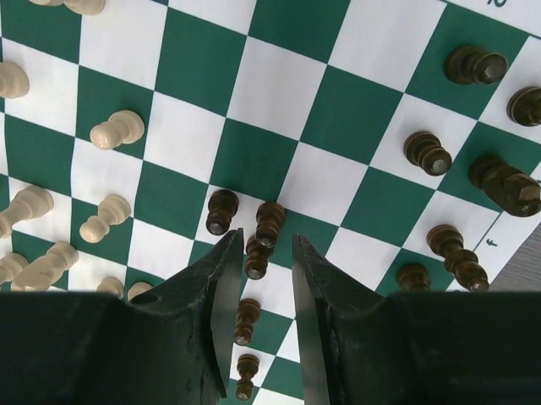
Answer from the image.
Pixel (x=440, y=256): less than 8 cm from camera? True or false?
false
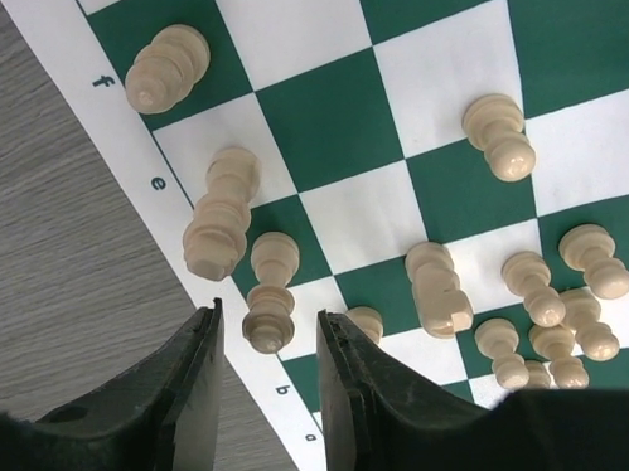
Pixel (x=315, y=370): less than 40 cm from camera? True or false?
true
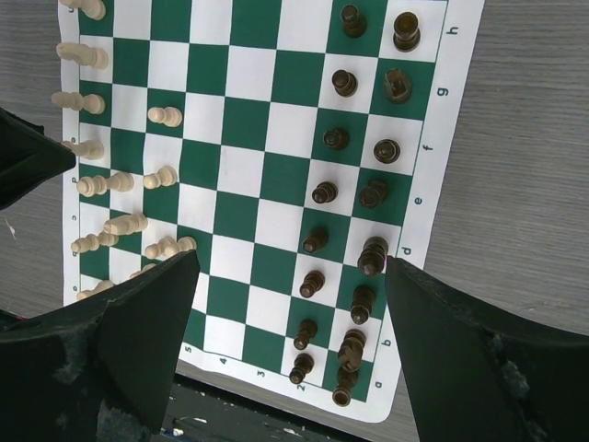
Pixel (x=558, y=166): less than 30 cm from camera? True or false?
true
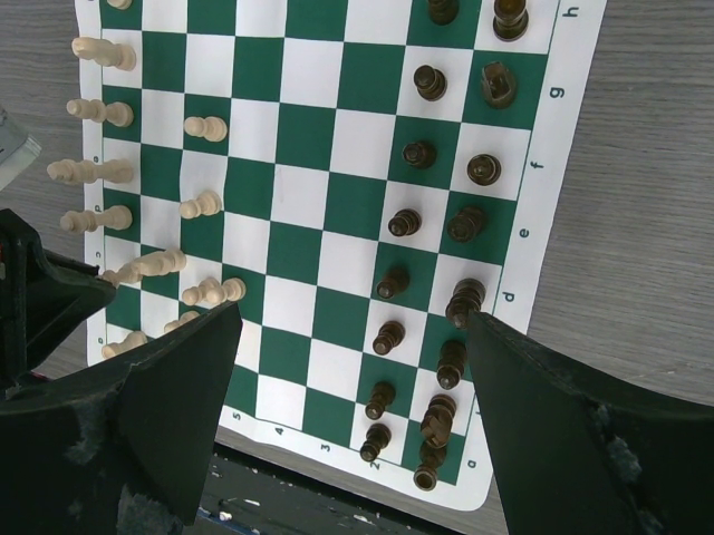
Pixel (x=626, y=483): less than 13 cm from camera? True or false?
true
